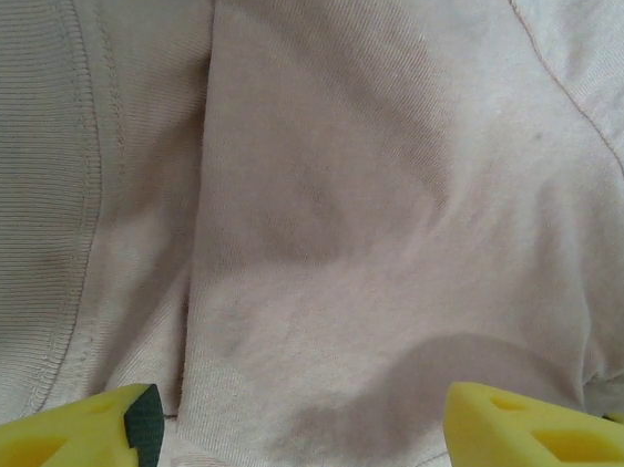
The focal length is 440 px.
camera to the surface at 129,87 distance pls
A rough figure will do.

Approximately 0.10 metres.

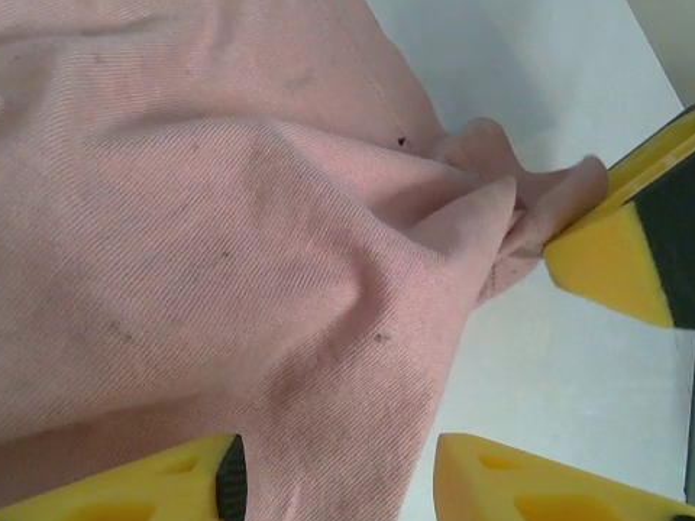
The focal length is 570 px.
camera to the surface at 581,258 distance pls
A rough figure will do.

Approximately 0.17 metres.

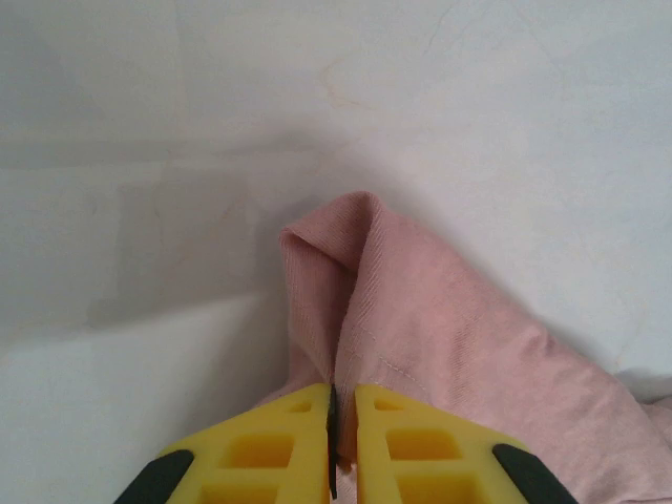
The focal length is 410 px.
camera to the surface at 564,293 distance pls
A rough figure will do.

Approximately 0.16 metres.

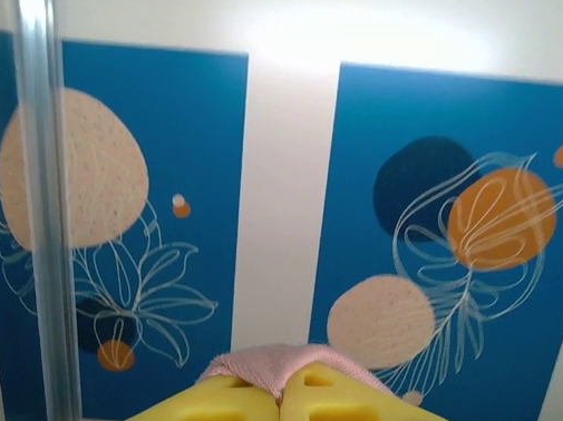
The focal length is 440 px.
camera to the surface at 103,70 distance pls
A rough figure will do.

Approximately 0.58 metres.

